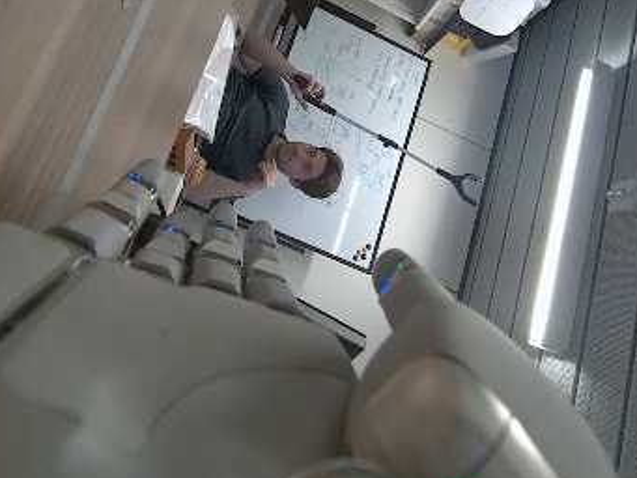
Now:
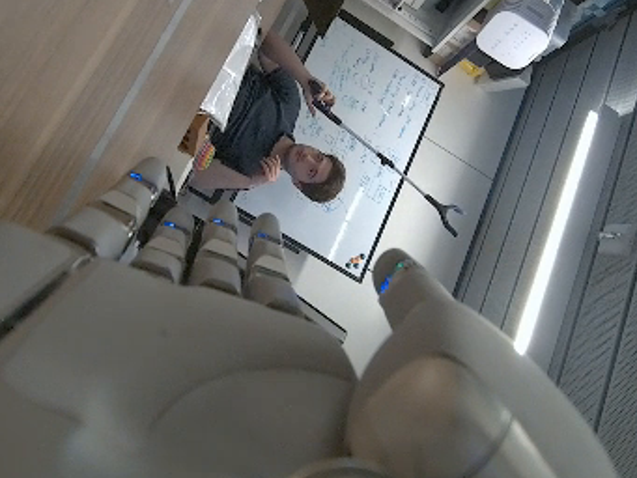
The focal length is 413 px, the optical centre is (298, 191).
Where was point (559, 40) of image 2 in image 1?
[544, 0]
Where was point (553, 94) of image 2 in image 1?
[543, 57]
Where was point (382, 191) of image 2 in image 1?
[380, 178]
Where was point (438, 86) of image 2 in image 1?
[425, 64]
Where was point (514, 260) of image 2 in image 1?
[522, 230]
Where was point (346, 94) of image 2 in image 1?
[333, 84]
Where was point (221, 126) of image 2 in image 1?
[209, 136]
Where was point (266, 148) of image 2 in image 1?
[258, 152]
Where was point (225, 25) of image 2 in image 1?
[198, 28]
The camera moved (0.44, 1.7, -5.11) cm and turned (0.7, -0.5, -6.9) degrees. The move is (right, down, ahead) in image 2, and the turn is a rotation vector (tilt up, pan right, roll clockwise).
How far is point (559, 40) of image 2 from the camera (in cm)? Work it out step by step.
In image 1: (544, 0)
Lens distortion: small, but non-square pixels can throw off triangulation
Estimated depth ~ 220.5 cm
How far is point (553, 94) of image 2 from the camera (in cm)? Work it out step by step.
In image 1: (543, 57)
Lens distortion: small, but non-square pixels can throw off triangulation
Estimated depth ~ 257.3 cm
